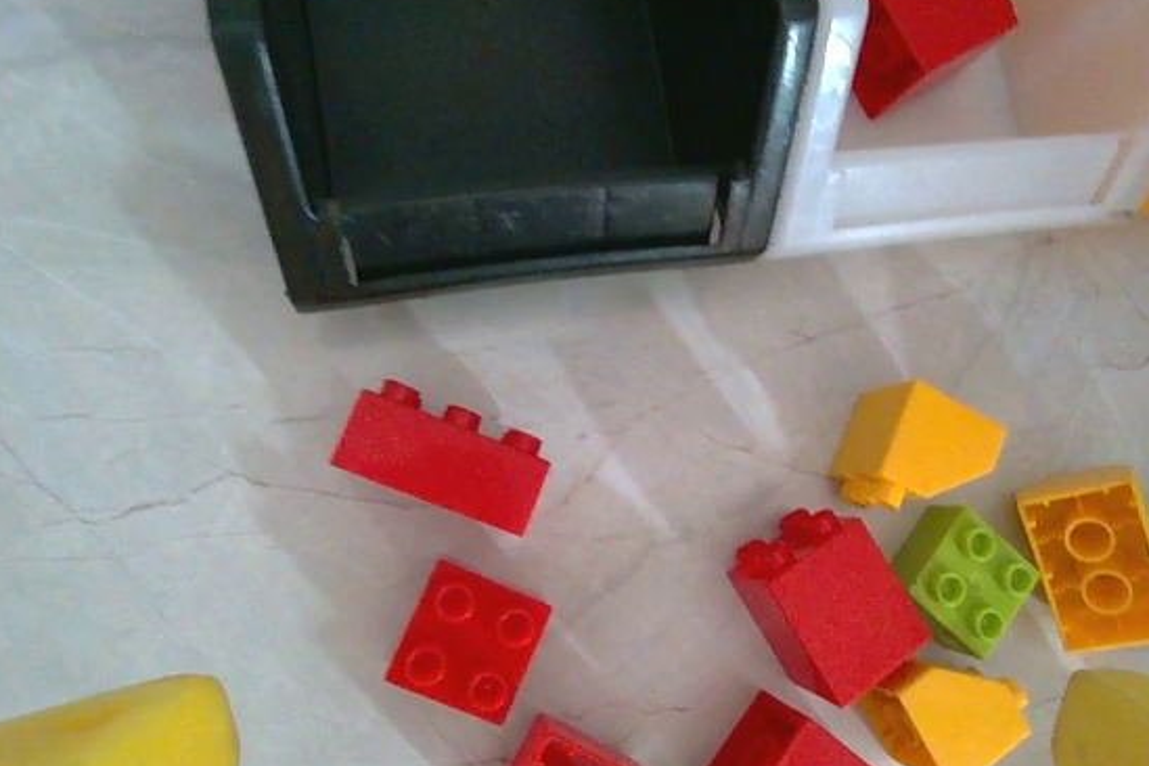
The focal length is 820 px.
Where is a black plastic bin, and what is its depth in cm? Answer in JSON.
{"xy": [484, 91], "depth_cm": 23.4}
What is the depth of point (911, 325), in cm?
26.0
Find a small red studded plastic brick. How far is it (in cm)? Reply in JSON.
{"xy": [474, 633], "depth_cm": 20.0}
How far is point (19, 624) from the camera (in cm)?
19.6
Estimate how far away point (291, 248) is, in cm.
18.0
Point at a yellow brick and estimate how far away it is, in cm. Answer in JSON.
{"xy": [915, 444], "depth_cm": 22.2}
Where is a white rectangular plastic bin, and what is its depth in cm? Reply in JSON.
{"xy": [1070, 151], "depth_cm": 22.9}
